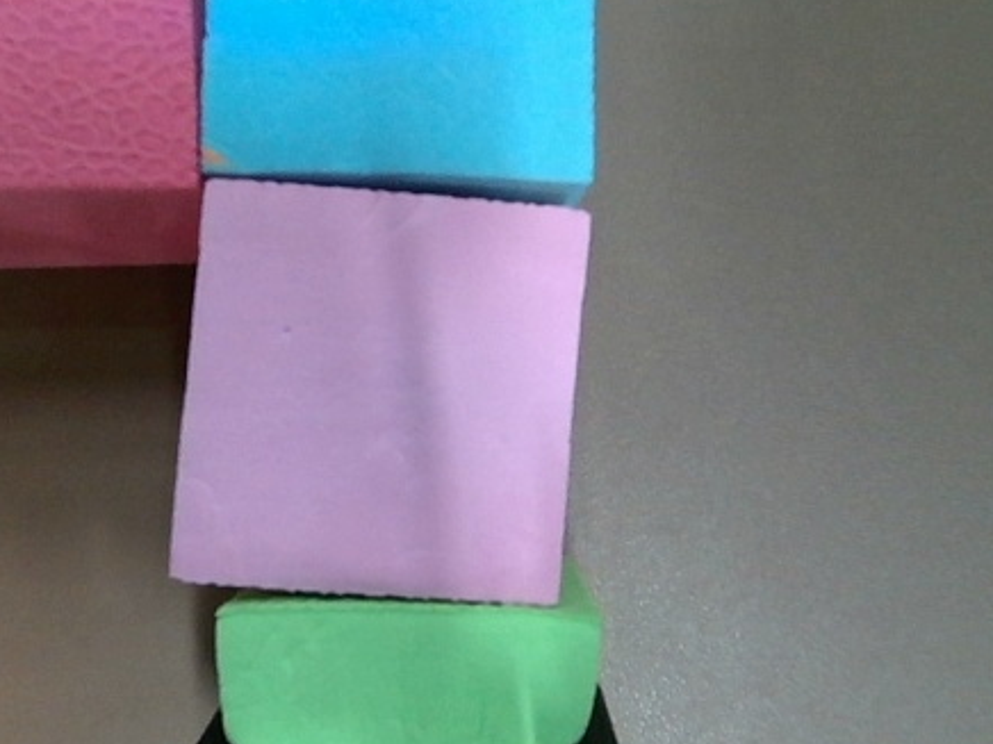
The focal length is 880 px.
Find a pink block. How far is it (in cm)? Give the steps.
Pixel: (374, 428)
Opposite edges: (363, 592), (397, 195)
Apparent size = sqrt((397 - 363)^2 + (592 - 195)^2) = 398 px
Physical size: about 6.0 cm
Depth = focal length * physical size / apparent size = 880 * 6.0 / 398 = 13.3 cm
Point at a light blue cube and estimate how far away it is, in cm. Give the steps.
Pixel: (401, 5)
Opposite edges: (208, 27), (591, 30)
Apparent size = sqrt((591 - 208)^2 + (30 - 27)^2) = 383 px
Physical size: about 5.9 cm
Depth = focal length * physical size / apparent size = 880 * 5.9 / 383 = 13.6 cm
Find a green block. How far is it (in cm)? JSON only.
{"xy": [406, 733], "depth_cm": 13.1}
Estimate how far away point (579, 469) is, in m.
0.19
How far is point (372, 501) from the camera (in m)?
0.13
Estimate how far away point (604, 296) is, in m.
0.20
